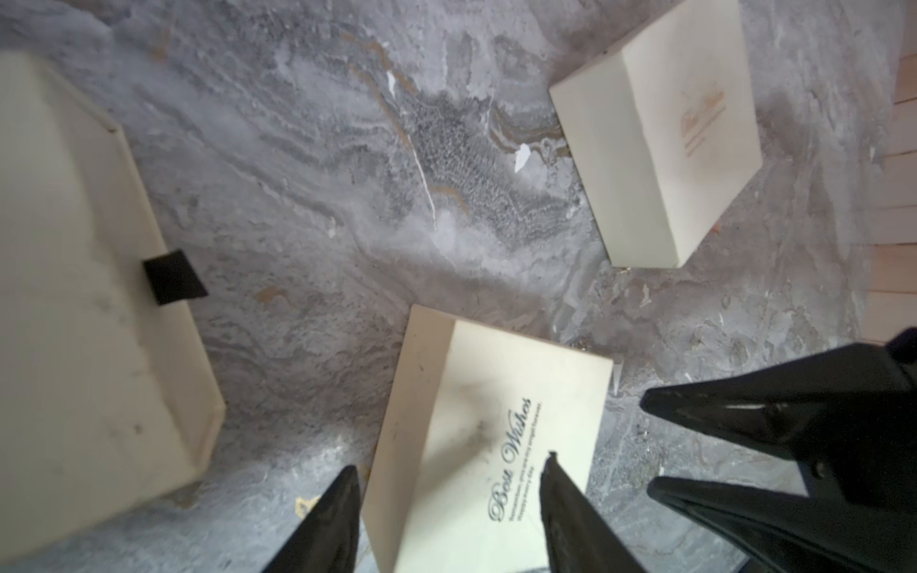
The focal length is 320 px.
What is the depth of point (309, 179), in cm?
10.4
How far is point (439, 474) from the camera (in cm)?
9.6
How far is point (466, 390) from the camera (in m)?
0.10
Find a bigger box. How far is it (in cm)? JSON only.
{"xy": [498, 397], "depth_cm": 10.2}
